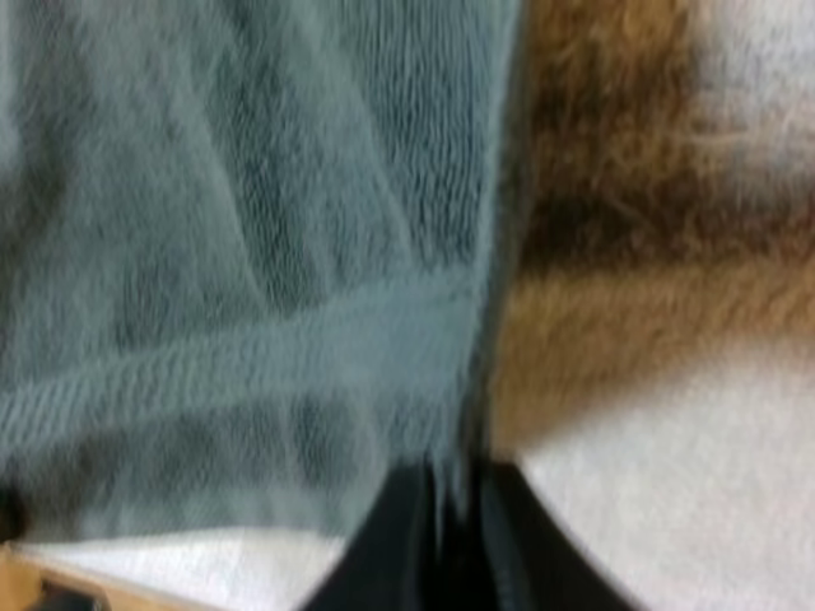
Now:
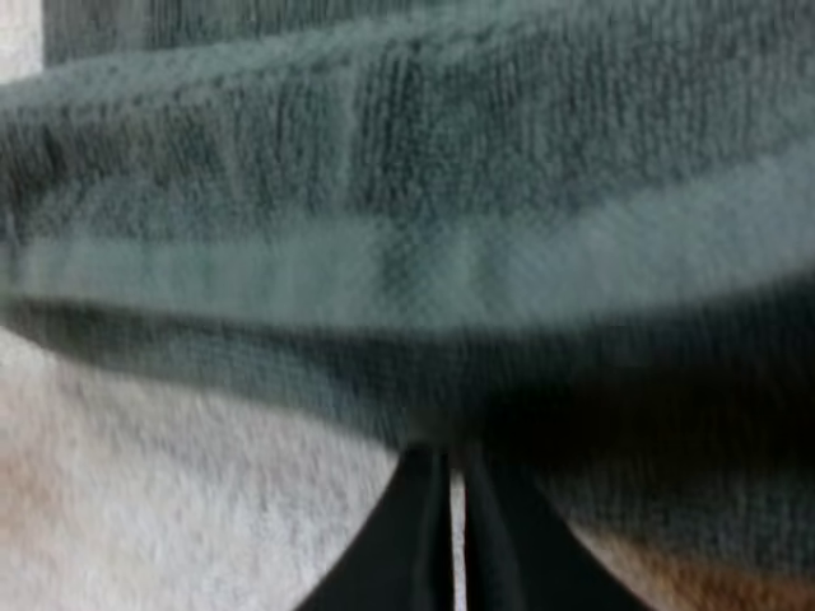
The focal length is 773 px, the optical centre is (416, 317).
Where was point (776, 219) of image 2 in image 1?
out of view
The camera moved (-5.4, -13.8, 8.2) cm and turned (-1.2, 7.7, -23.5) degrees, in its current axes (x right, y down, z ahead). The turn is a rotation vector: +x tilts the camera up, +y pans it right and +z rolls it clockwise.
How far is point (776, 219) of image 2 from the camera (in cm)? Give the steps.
In image 1: out of view, so can't triangulate
Depth by eye ≈ 9.9 cm
